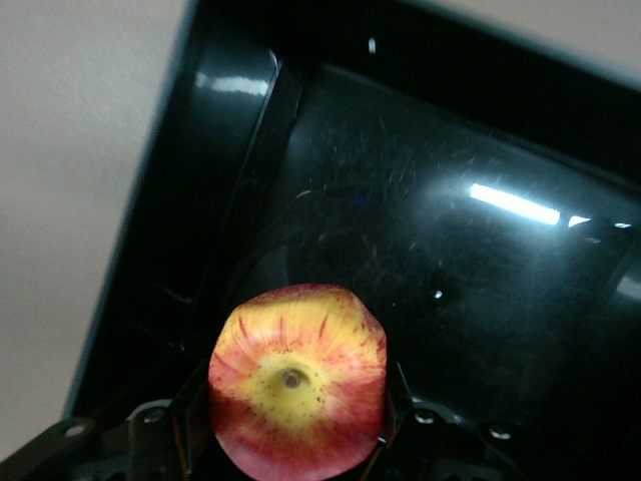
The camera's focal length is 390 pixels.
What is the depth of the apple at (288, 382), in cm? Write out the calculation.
True size ≈ 6.1 cm
Endpoints: (208, 382), (385, 382)
Size in pixels = 385 - 208 = 177 px
Distance from the camera = focal length · true size / size in pixels = 390 · 6.1 / 177 = 13.4 cm
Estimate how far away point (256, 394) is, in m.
0.13
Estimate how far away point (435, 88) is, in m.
0.21
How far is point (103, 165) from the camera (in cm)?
27.3
